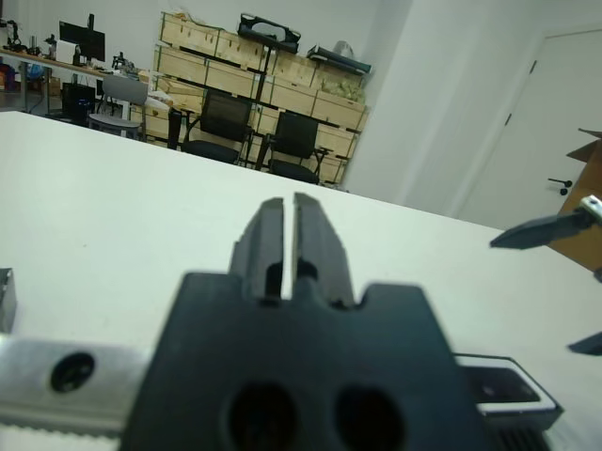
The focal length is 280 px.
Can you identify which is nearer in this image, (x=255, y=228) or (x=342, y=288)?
(x=342, y=288)

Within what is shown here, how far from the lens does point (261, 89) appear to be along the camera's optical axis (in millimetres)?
3005

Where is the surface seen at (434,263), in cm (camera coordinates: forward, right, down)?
(42.7, 23.0, 5.7)

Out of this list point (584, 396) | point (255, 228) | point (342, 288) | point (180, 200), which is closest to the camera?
point (342, 288)

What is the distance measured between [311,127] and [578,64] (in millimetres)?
2000

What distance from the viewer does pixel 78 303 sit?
7.61 inches

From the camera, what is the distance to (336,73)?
2921mm

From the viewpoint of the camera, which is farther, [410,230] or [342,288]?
[410,230]

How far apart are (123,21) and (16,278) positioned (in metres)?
4.006

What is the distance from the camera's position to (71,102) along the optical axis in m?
2.777

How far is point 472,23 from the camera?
223.3 centimetres

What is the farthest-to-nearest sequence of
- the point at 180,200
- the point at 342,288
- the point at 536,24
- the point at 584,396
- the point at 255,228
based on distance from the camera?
the point at 536,24
the point at 180,200
the point at 584,396
the point at 255,228
the point at 342,288

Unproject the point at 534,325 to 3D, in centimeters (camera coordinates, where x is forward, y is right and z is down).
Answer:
(32.8, 30.1, 11.9)

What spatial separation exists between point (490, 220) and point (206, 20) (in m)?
3.366

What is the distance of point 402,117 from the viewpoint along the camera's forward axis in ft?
8.680

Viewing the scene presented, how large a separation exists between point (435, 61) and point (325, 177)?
4.724ft

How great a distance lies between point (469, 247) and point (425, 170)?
7.745ft

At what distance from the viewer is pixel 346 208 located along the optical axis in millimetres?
600

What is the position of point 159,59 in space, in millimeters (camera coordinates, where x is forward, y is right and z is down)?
(2933, -1326, -1775)

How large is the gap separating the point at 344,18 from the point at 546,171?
94.12 inches

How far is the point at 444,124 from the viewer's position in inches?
97.95

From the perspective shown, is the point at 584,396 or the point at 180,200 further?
the point at 180,200

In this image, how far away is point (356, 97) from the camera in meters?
2.916
